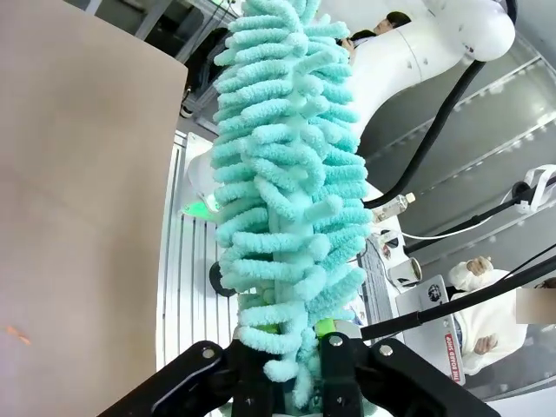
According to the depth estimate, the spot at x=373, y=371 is 4 inches from the camera.
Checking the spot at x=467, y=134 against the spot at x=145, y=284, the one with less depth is the spot at x=145, y=284.
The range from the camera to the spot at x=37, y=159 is 13 inches.
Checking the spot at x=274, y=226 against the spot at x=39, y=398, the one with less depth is the spot at x=274, y=226.
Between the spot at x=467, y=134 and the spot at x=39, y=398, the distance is 112 inches.
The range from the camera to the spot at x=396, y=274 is 40 inches.
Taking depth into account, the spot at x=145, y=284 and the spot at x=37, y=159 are 9 inches apart.
